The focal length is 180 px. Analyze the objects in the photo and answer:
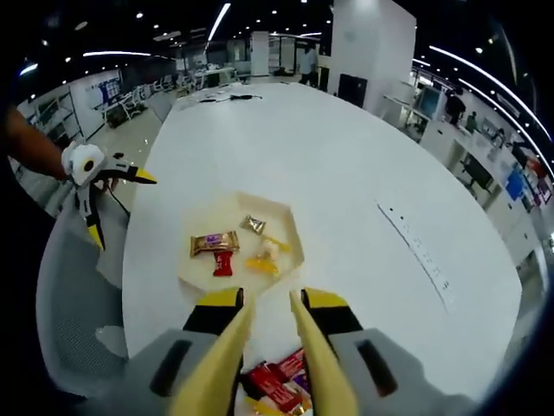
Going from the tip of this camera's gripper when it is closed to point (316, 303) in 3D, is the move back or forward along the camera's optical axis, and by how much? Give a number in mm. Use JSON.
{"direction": "back", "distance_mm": 41}

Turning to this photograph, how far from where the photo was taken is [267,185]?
1.381 feet

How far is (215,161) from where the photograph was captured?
19.29 inches

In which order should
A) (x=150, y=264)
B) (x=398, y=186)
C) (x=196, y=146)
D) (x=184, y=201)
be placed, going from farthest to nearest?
(x=196, y=146)
(x=398, y=186)
(x=184, y=201)
(x=150, y=264)

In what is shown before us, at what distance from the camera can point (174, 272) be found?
0.271 meters

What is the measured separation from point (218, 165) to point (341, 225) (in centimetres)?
35.3

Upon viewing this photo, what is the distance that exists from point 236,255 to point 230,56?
6507 mm

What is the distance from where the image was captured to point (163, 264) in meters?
0.279

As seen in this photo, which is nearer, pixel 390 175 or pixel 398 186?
pixel 398 186

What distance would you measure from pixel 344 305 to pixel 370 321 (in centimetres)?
21.8

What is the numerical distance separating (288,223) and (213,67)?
20.784ft

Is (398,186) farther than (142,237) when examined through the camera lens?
Yes

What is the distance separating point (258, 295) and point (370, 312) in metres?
0.181

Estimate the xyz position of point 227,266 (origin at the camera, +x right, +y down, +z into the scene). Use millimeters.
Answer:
(-74, 89, 273)

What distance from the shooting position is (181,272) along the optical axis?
0.267 metres

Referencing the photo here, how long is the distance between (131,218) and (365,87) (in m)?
2.969

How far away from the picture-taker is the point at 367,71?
71.52 inches

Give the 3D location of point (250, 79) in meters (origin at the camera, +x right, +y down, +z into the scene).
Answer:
(-0.740, -4.092, 4.627)

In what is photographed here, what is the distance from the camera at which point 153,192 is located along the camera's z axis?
407 millimetres

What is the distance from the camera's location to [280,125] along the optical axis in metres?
0.668

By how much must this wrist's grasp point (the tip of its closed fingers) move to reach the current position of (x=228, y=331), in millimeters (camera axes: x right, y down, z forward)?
(-30, -5, -66)

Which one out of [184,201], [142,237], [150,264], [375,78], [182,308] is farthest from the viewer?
[375,78]

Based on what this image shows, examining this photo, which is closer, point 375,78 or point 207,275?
point 207,275

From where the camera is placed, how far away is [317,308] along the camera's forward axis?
8.1 centimetres

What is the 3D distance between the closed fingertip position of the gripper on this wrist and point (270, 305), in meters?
0.146

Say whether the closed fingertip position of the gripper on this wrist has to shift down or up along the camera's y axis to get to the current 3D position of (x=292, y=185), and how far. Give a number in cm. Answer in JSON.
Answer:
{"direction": "up", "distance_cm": 11.3}

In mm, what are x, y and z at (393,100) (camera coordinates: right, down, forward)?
(1580, -1444, 1711)
